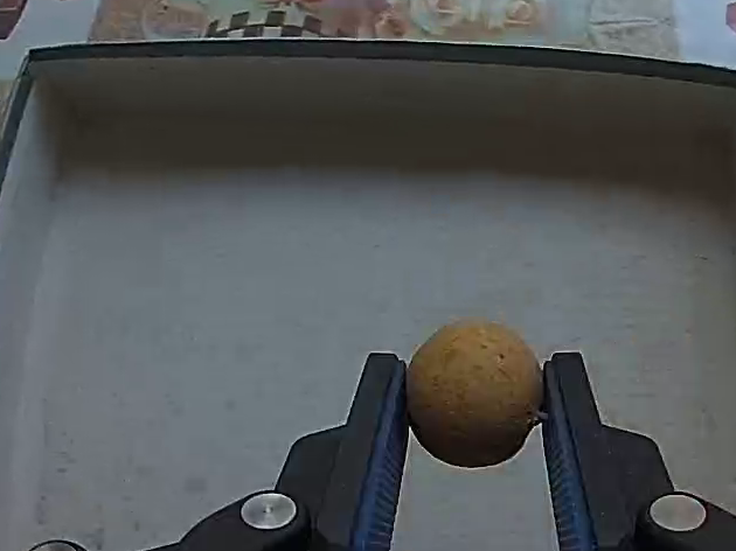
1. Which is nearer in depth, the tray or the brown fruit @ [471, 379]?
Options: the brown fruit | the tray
the brown fruit
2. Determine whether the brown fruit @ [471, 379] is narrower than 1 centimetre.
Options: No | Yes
No
